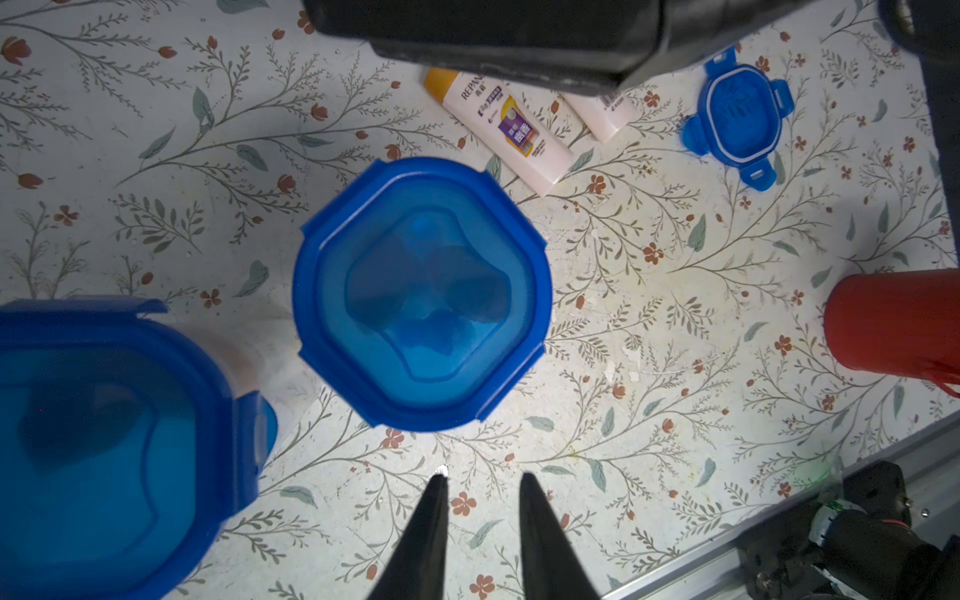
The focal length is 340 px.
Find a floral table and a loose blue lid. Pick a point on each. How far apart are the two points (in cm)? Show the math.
Floral table: at (674, 311), depth ~ 29.7 cm
Loose blue lid: at (737, 120), depth ~ 30.7 cm
Offset in the image plane ~ 17.6 cm
Depth offset = 30.7 - 29.7 = 1.0 cm
Straight-line distance = sqrt(offset in the image plane**2 + depth offset**2) = sqrt(17.6**2 + 1.0**2) = 17.6 cm
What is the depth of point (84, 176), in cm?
21.0
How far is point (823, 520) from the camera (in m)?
0.311
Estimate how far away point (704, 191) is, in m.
0.303
